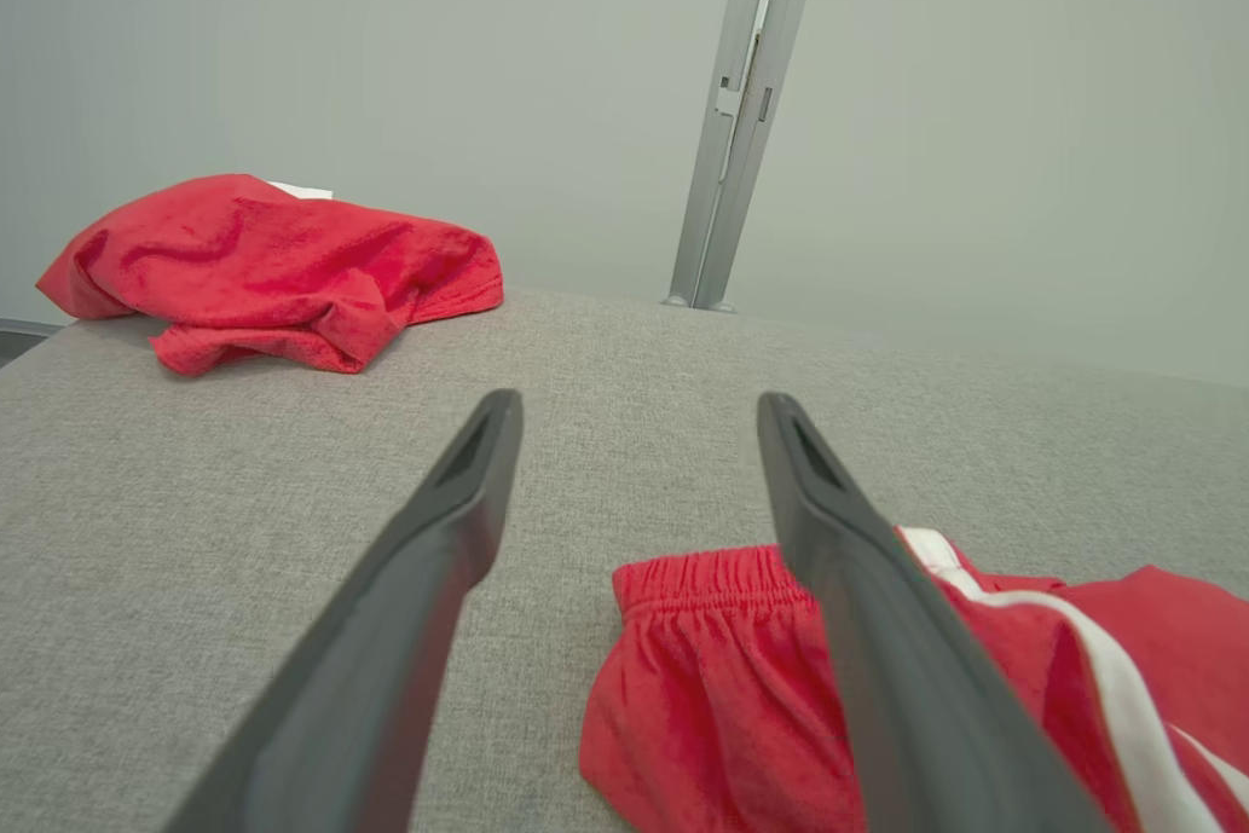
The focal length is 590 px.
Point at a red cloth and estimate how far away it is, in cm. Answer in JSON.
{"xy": [279, 275], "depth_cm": 33.6}
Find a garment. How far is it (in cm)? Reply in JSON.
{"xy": [1204, 695], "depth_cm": 17.3}
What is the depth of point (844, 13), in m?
0.610
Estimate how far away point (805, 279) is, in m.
0.765
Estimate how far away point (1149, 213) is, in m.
0.718
